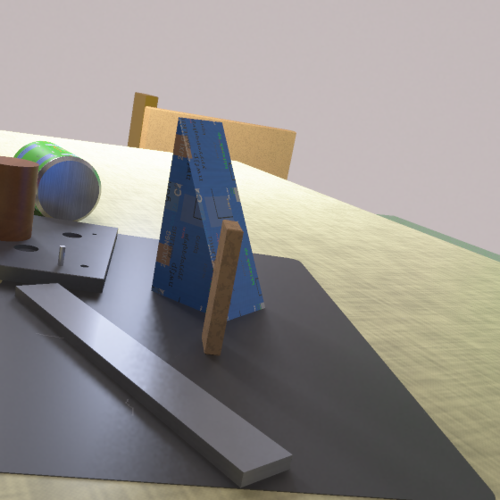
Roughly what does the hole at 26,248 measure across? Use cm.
2.0 centimetres

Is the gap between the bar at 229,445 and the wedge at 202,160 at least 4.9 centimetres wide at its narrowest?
Yep

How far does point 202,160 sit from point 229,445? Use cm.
26.5 centimetres

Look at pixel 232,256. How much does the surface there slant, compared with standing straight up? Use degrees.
0°

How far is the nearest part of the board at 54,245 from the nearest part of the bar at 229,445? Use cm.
1.3 centimetres

